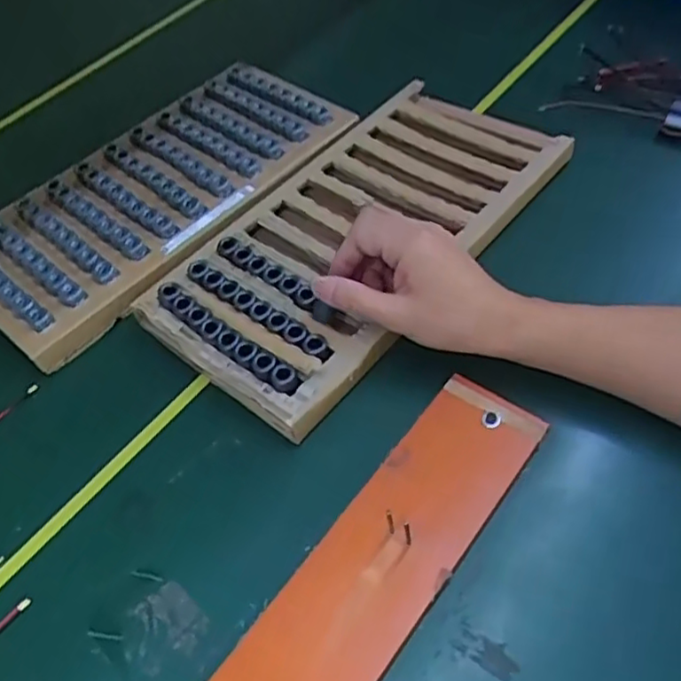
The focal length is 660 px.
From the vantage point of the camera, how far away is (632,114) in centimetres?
59.0

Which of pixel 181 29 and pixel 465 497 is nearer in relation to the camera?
pixel 465 497

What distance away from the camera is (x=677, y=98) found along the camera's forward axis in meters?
0.59

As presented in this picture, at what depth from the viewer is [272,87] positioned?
673 millimetres

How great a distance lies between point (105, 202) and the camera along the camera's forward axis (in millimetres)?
588

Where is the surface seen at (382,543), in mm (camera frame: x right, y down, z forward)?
(25, 120, 391)

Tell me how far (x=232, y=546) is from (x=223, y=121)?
1.359 ft

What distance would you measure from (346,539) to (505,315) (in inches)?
6.86

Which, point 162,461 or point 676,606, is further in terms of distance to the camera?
point 162,461

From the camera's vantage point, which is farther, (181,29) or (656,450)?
(181,29)

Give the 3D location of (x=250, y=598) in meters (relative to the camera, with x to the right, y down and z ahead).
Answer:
(-0.053, 0.152, 0.391)

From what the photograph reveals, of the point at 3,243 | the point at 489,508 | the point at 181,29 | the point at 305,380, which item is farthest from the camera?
the point at 181,29

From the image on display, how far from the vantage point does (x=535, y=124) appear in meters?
0.59

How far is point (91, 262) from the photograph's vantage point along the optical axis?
21.10 inches

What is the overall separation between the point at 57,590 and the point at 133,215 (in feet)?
1.02

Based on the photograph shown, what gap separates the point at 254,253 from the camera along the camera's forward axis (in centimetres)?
52.3

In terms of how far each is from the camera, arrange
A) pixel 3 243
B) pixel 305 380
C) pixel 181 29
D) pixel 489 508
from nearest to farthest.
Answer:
pixel 489 508, pixel 305 380, pixel 3 243, pixel 181 29

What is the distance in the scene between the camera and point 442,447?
0.43 meters

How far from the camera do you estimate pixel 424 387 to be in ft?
1.50

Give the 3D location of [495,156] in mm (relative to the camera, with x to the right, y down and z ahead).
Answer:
(136, -162, 583)

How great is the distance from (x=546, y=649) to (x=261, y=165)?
443mm

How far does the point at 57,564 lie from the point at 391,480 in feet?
0.71

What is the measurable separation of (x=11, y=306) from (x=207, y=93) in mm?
304
